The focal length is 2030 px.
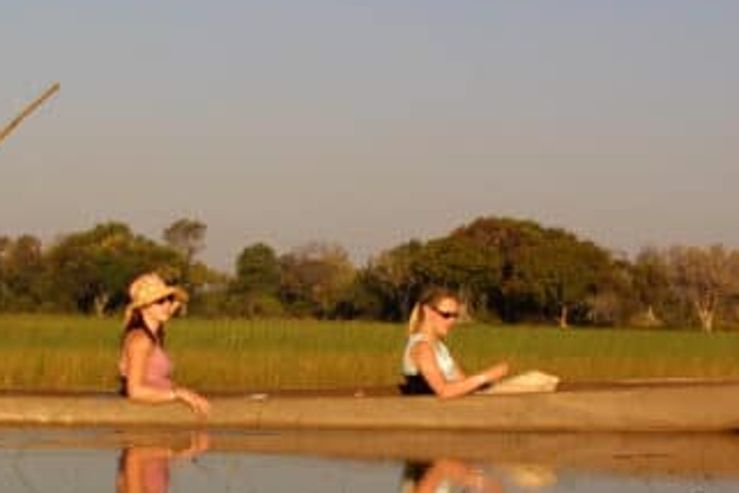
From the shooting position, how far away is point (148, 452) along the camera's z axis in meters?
11.5

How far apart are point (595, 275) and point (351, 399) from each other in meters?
65.8

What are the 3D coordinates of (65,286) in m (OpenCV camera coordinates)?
(-11.08, 1.46, 73.63)

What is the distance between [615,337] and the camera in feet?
127

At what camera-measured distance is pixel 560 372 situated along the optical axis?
23400 millimetres

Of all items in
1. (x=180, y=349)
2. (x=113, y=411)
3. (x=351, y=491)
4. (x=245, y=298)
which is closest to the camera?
(x=351, y=491)

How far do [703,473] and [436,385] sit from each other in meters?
2.25

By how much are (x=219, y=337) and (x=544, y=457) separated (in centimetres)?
1917

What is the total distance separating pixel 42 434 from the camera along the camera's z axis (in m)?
12.5

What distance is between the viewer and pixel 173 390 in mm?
12409

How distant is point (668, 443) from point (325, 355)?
10814 mm

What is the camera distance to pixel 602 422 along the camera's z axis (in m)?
13.4

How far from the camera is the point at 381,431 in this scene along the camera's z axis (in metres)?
13.0

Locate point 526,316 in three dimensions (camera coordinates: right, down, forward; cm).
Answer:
(611, 276, 7994)

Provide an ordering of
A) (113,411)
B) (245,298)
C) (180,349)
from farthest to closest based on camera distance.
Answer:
(245,298) → (180,349) → (113,411)

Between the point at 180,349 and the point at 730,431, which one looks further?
the point at 180,349

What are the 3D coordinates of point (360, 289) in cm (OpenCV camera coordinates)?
(-34, 158, 7519)

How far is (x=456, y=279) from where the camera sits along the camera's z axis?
78.8 m

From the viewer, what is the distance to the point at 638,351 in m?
29.0

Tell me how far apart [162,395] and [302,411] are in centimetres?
106

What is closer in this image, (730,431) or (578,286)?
(730,431)

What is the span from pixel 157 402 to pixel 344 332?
24456 mm

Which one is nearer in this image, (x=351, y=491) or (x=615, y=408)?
(x=351, y=491)
